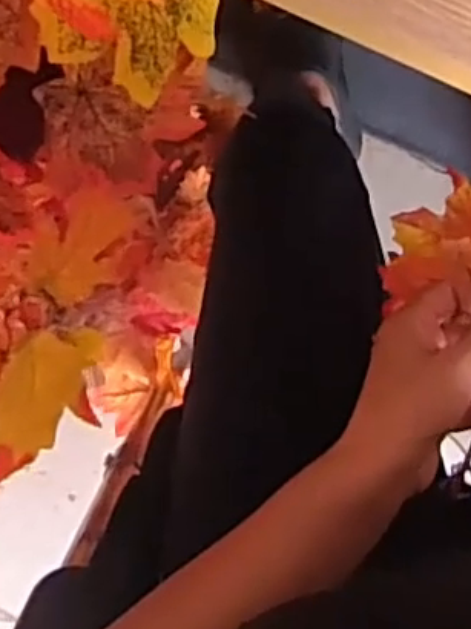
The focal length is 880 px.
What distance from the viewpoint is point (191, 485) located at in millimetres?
596

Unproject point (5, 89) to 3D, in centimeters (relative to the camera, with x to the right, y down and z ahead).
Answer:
(-12.0, -11.9, 47.5)

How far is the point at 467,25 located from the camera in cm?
36.3

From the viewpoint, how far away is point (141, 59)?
1.183 ft

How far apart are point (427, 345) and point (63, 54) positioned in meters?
0.22

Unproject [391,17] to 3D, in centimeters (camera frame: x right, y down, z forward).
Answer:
(6.6, -12.6, 36.4)

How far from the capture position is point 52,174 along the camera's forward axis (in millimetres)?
481

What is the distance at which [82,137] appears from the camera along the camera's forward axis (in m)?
0.47

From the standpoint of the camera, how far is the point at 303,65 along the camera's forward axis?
959mm

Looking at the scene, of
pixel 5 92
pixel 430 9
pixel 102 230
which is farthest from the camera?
pixel 102 230

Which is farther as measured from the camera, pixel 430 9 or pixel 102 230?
pixel 102 230

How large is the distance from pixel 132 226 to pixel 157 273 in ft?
0.16

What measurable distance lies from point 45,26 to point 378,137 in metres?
0.82

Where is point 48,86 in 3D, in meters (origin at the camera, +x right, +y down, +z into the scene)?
(-0.098, -0.121, 0.474)

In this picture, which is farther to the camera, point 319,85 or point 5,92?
point 319,85

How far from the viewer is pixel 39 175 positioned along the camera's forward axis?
1.581 ft

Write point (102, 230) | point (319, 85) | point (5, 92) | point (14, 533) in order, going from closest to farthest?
point (5, 92) < point (102, 230) < point (319, 85) < point (14, 533)

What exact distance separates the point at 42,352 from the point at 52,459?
0.59 metres

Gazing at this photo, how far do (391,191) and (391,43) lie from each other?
0.81 m

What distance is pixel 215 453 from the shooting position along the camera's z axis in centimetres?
59.3

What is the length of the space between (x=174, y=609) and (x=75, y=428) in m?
0.76

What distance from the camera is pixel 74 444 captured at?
1.15 metres
